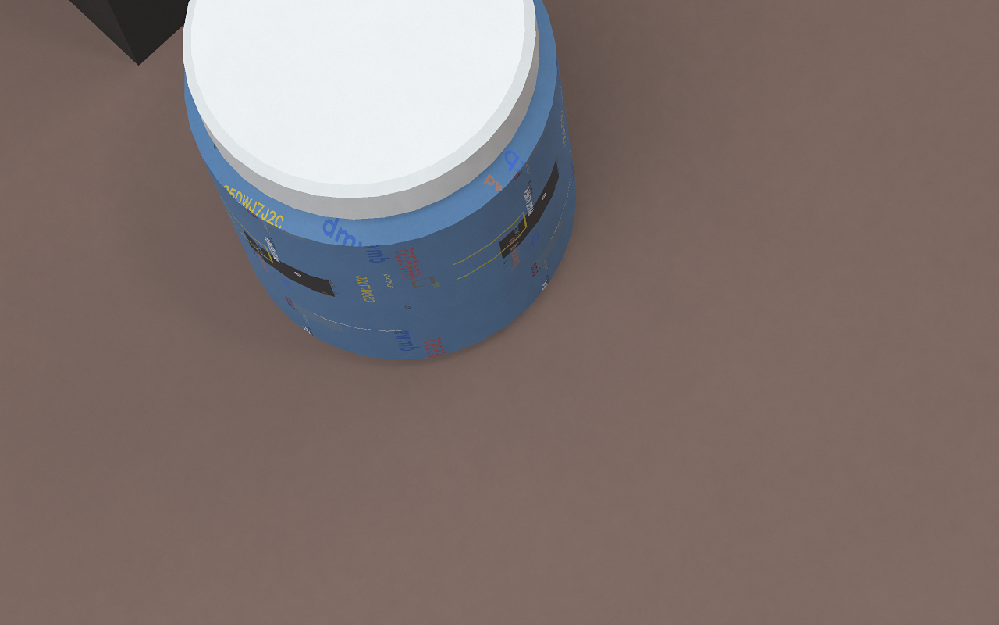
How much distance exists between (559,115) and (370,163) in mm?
54

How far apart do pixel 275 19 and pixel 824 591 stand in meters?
0.17

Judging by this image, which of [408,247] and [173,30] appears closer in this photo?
[408,247]

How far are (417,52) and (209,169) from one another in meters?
0.05

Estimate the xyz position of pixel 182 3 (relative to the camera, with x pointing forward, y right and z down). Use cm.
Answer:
(66.5, -7.4, -7.2)

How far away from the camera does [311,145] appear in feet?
1.82

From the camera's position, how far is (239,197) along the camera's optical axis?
1.880ft

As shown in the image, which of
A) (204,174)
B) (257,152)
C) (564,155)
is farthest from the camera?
(204,174)

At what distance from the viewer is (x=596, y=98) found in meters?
0.66

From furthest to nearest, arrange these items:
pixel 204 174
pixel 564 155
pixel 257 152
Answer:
pixel 204 174, pixel 564 155, pixel 257 152

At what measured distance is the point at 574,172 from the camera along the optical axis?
2.105 ft

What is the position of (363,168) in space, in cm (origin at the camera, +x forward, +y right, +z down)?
(55.2, -2.6, -2.8)

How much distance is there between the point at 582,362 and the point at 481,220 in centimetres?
7.2

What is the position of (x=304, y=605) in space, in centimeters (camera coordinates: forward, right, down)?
(62.3, -4.2, 6.4)

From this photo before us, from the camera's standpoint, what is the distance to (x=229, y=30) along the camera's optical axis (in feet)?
1.85

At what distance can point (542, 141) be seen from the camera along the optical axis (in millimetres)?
576

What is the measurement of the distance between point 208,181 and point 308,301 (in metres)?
0.06

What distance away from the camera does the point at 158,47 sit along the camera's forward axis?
67.1 centimetres

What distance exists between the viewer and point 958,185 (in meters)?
0.64

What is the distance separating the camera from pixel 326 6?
1.851 feet

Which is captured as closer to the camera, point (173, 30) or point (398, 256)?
point (398, 256)

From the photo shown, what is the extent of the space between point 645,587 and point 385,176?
0.12 m
